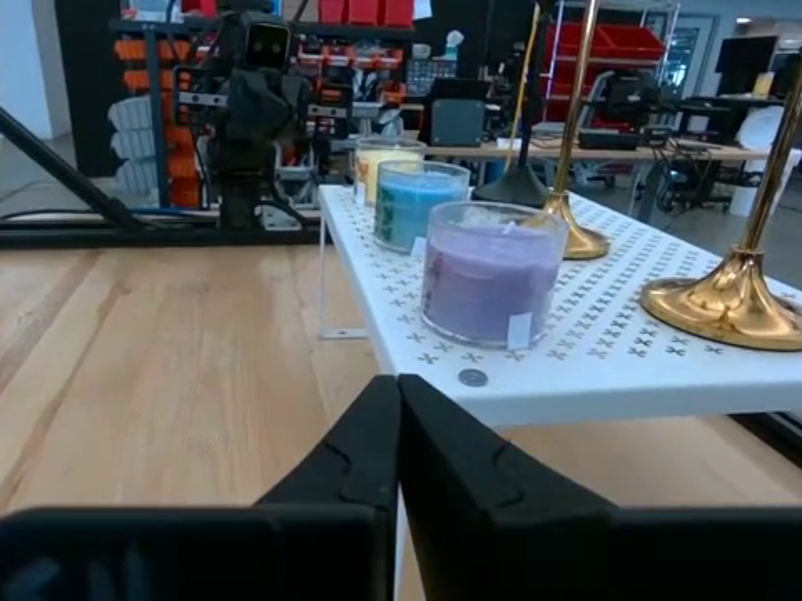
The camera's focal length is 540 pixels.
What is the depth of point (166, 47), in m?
2.663
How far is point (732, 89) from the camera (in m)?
4.541
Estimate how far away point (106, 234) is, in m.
0.712
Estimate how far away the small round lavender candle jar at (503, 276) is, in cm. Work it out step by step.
Actual size ≈ 4.5 cm
Endpoints: (427, 264), (554, 285)
Size in pixels = √((554 − 427)² + (285 − 264)²) = 129 px
Depth = focal length × actual size / size in pixels = 540 × 4.5 / 129 = 18.8 cm
